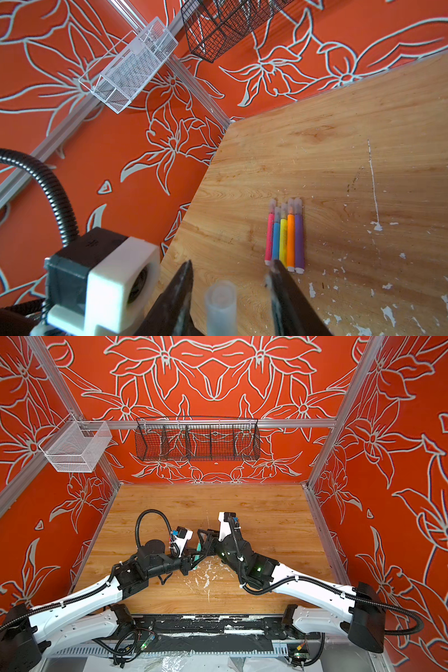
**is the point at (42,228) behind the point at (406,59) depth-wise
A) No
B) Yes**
B)

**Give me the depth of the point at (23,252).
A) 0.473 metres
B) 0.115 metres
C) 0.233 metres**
A)

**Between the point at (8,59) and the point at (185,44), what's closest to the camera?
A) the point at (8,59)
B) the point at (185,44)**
A)

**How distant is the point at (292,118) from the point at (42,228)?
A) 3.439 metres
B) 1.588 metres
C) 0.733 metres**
C)

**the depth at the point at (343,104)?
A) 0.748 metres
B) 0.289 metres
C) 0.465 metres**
C)

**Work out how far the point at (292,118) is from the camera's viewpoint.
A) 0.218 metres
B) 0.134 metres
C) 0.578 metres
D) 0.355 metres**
C)

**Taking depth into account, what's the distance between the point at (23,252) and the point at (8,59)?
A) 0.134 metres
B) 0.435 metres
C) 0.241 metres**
B)

